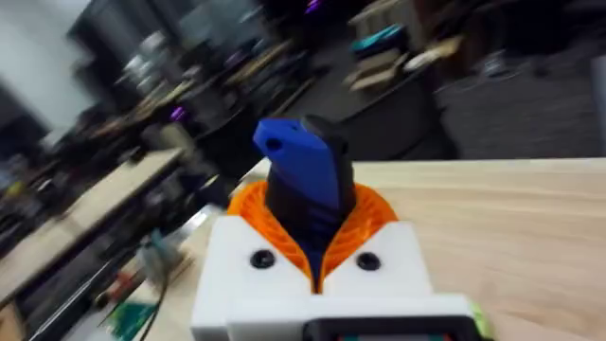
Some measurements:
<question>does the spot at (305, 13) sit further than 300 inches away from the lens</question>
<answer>No.</answer>
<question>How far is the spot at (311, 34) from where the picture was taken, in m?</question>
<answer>5.311 metres.</answer>
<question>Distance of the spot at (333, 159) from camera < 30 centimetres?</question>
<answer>Yes.</answer>
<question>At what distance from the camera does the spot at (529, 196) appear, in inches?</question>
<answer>22.7 inches.</answer>
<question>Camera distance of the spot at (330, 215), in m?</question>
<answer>0.165 metres.</answer>
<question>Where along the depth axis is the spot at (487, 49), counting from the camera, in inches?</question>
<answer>123.2 inches.</answer>
